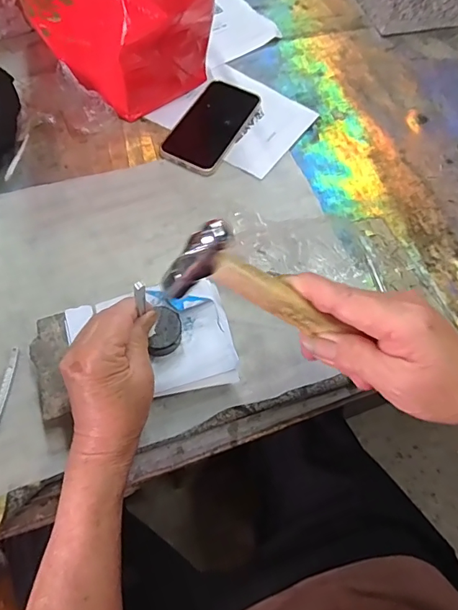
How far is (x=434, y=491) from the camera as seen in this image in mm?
928

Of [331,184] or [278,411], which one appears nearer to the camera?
[278,411]

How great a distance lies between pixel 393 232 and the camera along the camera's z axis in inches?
20.85

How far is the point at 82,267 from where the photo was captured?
471mm

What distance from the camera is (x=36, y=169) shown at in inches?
20.13

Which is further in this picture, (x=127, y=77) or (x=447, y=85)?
(x=447, y=85)

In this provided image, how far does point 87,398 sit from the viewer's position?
314 millimetres

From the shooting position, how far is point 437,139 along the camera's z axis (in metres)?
0.591

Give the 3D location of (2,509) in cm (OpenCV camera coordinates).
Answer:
(-17.5, 15.7, 36.3)

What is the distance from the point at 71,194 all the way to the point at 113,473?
31.6cm

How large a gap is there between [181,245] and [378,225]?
225mm

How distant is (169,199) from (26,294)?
18.3 centimetres

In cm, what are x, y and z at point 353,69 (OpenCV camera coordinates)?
(17.2, -32.6, 62.8)

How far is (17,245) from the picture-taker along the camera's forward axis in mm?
471

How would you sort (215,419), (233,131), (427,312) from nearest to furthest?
1. (427,312)
2. (215,419)
3. (233,131)

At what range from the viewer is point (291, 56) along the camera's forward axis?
2.048 ft

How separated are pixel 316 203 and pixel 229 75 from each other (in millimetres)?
227

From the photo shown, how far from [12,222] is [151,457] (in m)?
0.284

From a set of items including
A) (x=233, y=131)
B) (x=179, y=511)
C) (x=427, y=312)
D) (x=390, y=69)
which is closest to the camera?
(x=427, y=312)

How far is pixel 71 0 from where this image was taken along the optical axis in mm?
454

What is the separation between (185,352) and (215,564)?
60.3cm

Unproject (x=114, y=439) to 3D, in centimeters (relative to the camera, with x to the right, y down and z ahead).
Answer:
(-7.7, 8.9, 31.4)

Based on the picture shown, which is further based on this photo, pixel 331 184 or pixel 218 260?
pixel 331 184
